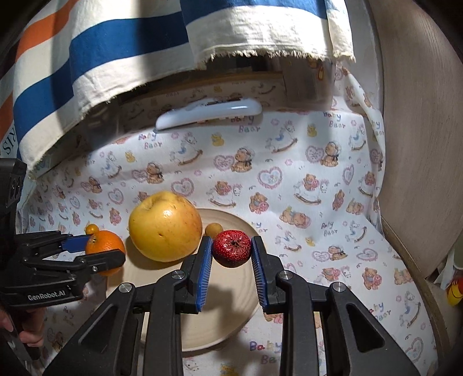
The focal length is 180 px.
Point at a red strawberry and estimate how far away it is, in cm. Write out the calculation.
Location: (231, 248)
Endpoints: (231, 268), (232, 229)
Size in pixels = sqrt((232 - 231)**2 + (268 - 229)**2) = 39 px
True size ~ 2.5 cm
Distance = focal length * true size / size in pixels = 180 * 2.5 / 39 = 11.5 cm
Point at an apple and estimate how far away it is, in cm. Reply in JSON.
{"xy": [165, 227], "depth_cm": 17.1}
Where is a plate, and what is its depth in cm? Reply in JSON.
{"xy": [226, 304], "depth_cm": 15.4}
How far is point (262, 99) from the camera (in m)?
0.283
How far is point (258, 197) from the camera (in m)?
0.269
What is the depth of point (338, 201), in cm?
23.9
